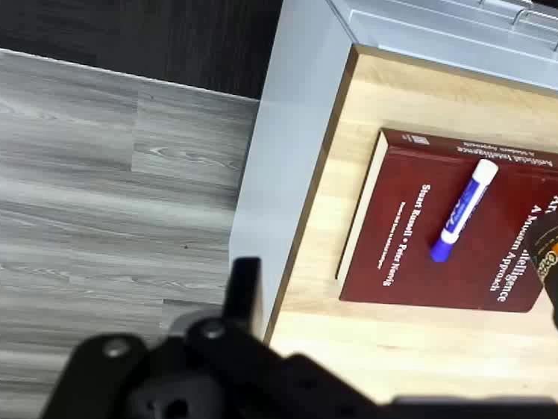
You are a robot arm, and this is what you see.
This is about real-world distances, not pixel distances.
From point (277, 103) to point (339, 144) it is 514mm.
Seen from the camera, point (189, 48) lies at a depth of 1337mm.
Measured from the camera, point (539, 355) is 754mm away.
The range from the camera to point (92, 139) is 1454mm.
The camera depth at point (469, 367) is 754mm.
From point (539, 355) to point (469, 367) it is 102mm.
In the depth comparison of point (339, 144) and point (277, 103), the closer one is point (339, 144).
